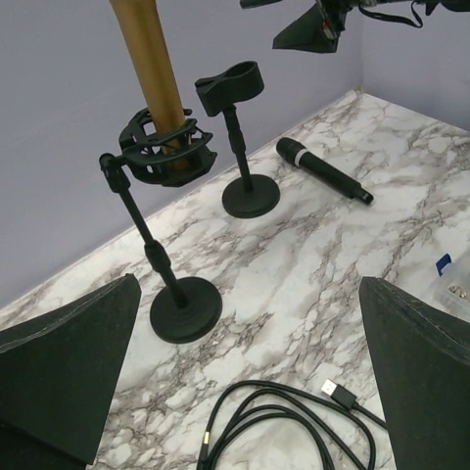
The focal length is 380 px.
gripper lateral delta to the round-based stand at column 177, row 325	123 mm left
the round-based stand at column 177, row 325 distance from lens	549 mm
